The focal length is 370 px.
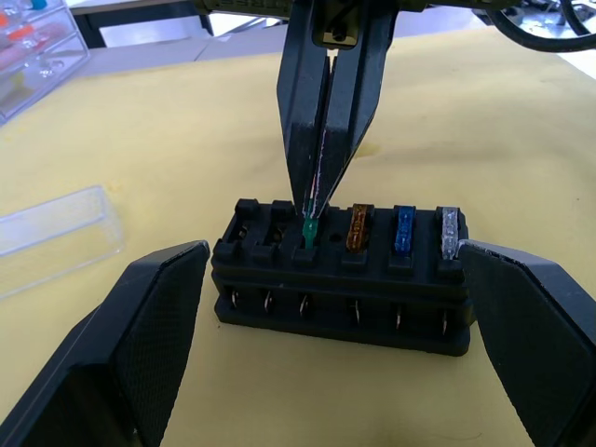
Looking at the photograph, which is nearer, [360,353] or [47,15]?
[360,353]

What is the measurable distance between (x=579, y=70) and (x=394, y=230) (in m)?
0.275

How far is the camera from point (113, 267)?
0.179 metres

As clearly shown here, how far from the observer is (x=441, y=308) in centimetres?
11.9

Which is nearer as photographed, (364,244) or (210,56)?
(364,244)

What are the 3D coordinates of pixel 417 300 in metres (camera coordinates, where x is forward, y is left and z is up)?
(0.119, -0.040, -0.026)

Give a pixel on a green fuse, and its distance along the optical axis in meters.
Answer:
(307, 228), 0.134 meters

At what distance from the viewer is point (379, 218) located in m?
0.140

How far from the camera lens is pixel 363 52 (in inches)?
4.30

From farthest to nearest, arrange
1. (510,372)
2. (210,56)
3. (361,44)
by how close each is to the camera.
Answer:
(210,56), (361,44), (510,372)

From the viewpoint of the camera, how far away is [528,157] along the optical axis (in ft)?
0.671

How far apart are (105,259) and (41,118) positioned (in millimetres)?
275

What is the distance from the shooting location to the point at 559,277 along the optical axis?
0.228 ft

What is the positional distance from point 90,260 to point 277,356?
11.3 centimetres

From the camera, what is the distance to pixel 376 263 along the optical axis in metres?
0.124

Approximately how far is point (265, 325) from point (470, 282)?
77mm

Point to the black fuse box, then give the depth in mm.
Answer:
(345, 284), 123 mm

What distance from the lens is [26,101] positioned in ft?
1.448

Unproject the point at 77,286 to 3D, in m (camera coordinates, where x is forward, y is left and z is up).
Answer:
(0.173, 0.104, -0.031)
